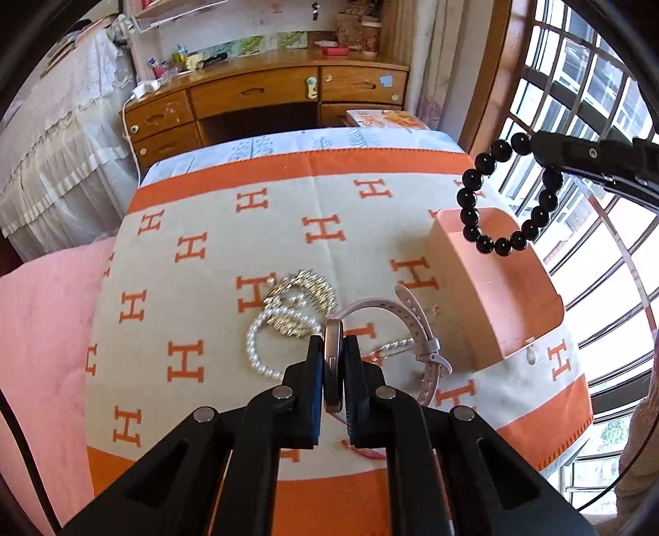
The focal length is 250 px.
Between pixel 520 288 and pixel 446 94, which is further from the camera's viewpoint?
pixel 446 94

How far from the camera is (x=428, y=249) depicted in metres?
0.293

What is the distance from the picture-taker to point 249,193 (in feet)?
1.129

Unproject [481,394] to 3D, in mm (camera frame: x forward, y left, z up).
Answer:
(203, -155, -115)

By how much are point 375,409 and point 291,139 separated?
0.480 metres

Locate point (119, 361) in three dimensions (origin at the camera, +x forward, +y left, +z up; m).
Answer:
(0.214, 0.247, -0.097)

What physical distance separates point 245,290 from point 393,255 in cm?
17.2

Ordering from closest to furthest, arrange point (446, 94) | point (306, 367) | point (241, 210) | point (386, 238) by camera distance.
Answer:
point (306, 367) < point (386, 238) < point (241, 210) < point (446, 94)

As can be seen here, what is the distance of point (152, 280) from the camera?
10.62 inches

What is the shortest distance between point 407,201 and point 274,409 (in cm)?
33.3

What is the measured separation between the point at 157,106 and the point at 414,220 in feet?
3.402

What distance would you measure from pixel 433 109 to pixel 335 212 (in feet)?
2.857

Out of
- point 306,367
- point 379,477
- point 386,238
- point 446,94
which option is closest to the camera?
point 306,367

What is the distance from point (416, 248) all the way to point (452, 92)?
867 mm

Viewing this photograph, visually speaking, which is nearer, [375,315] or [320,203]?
[375,315]

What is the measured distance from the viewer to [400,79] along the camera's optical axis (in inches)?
28.11

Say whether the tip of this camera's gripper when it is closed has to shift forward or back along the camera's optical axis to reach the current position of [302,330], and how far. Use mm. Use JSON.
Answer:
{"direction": "forward", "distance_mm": 110}

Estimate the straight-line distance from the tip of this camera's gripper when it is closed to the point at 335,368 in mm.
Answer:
29

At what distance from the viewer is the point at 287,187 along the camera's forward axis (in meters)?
0.349

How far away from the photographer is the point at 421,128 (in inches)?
26.34

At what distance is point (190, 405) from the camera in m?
0.200

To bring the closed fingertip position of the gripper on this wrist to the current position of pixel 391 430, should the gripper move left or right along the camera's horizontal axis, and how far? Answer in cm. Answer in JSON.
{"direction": "right", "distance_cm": 1.9}

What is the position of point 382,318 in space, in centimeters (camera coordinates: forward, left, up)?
(24.9, -5.5, -3.8)

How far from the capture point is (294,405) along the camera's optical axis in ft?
0.249

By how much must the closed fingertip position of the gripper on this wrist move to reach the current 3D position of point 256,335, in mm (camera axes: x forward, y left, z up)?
(109, 70, -20)

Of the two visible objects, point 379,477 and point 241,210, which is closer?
point 379,477

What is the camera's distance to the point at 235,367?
0.222m
